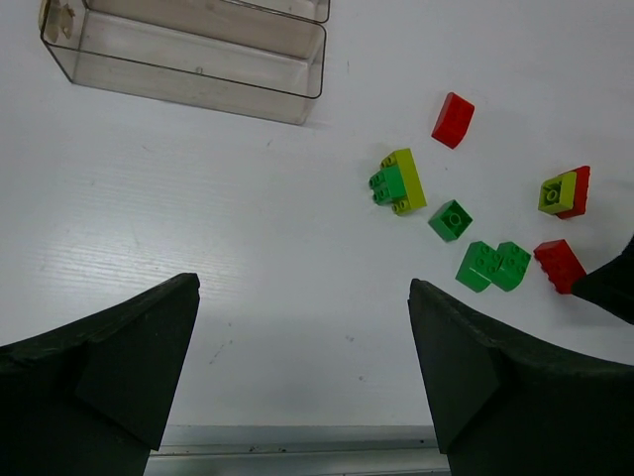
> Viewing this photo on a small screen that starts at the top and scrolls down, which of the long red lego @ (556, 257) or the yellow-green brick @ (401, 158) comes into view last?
The long red lego.
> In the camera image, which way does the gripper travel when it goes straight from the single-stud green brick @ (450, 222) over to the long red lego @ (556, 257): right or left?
Right.
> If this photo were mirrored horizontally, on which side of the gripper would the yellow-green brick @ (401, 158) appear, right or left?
Left.
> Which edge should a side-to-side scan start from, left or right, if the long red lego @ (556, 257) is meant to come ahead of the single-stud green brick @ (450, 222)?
Right.
